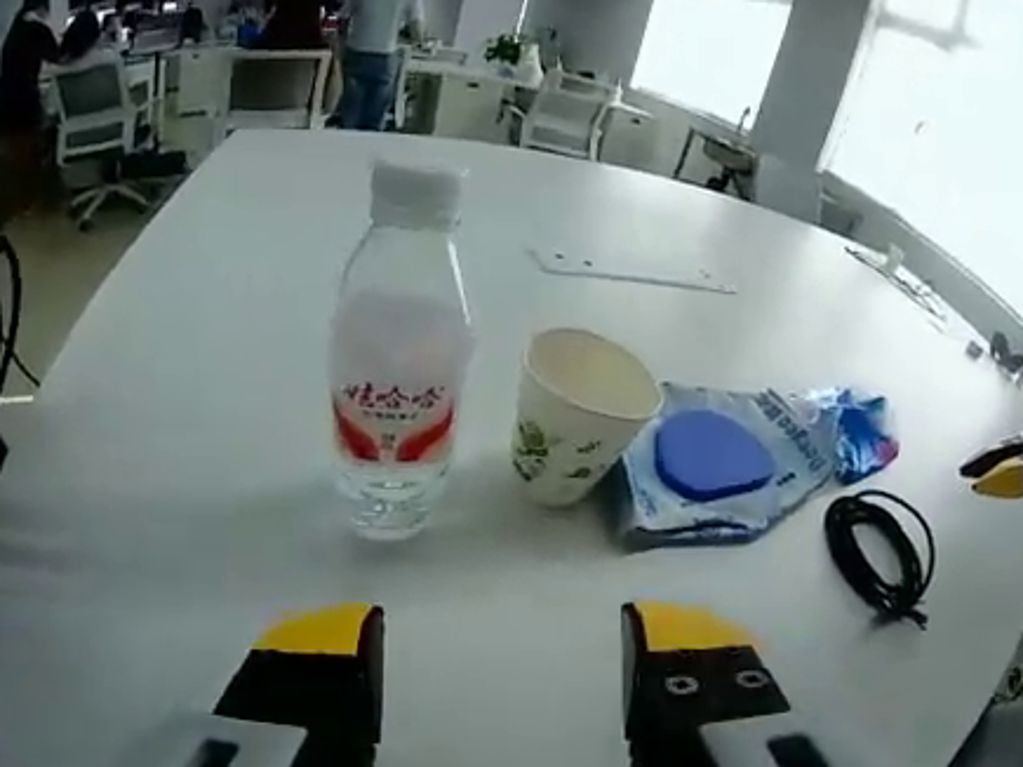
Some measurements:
the paper cup - width:
8.6 centimeters
the white bench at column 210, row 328 vs the paper cup farther:
the white bench
